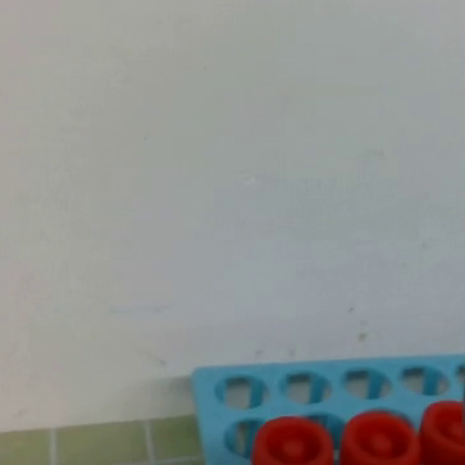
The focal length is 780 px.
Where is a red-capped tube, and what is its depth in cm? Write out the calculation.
Location: (377, 438)
Opposite edges: (342, 438), (418, 438)
Span in the image = 418 - 342 = 76 px
True span ≈ 2.8 cm
Depth = focal length · true span / span in the image = 780 · 2.8 / 76 = 28.7 cm
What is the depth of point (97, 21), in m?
0.343
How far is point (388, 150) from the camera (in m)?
0.408
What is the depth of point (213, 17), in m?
0.355
